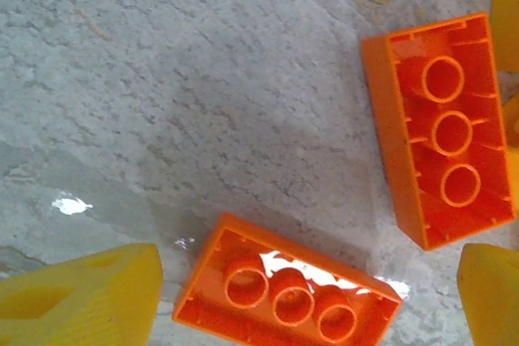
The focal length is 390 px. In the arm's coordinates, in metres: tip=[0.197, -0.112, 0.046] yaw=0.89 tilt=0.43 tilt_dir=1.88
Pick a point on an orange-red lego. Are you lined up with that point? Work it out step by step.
Orange-red lego: at (431, 74)
Spot straight below the gripper: (283, 218)
Gap right in the picture ≈ 0.044 m
Gap up in the picture ≈ 0.046 m
Picture right, in the arm's axes = (cos(yaw), sin(yaw)) = (cos(0.89), sin(0.89)) = (0.629, 0.777)
Picture up, in the arm's axes = (-sin(yaw), cos(yaw)) = (-0.777, 0.629)
Move = gap right × picture right + gap up × picture up = 0.044 × (0.629, 0.777) + 0.046 × (-0.777, 0.629) = (-0.008, 0.063) m
Goal = tip + move = (0.197, -0.112) + (-0.008, 0.063) = (0.189, -0.049) m
Length of the move = √((-0.008)² + 0.063²) = 0.064 m
Lined up (within 0.02 m)? 0.064 ≥ 0.02, so no
